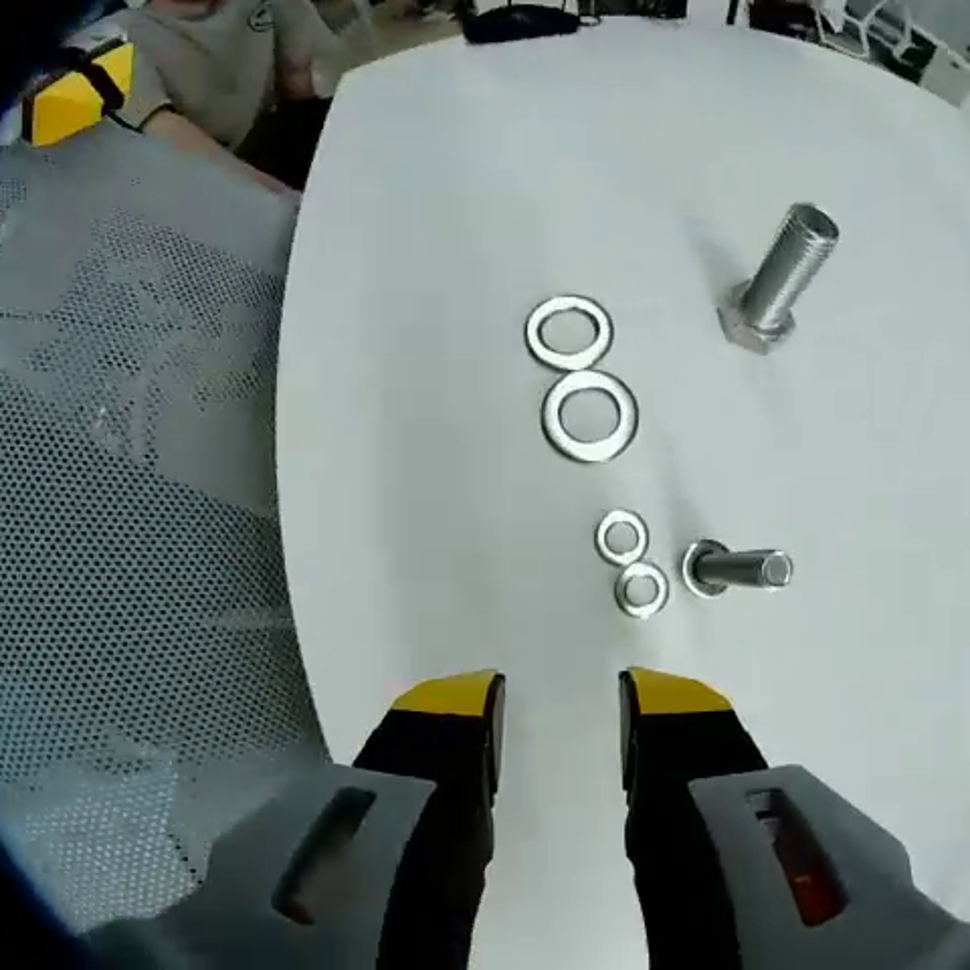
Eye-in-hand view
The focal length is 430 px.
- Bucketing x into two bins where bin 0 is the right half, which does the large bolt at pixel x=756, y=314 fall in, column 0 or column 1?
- Column 0
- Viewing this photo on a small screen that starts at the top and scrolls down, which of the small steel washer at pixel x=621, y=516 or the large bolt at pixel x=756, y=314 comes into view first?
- The large bolt
